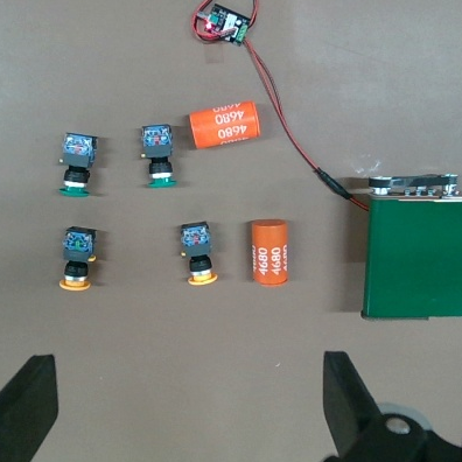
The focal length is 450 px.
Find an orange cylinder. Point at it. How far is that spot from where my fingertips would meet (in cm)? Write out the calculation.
Where the fingertips would meet: at (193, 362), depth ≈ 16.4 cm
Orange cylinder: at (230, 123), depth ≈ 54.3 cm
Forward = object depth - fingertip depth = 54.3 - 16.4 = 37.9 cm
Right of the fingertips ≈ 2.1 cm
Down from the fingertips ≈ -14.5 cm
Total distance = √(forward² + right² + down²) = √(37.9² + 2.1² + (-14.5)²) = 40.6 cm
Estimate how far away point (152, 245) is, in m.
0.612
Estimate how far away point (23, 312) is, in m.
0.619
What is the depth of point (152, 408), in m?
0.649
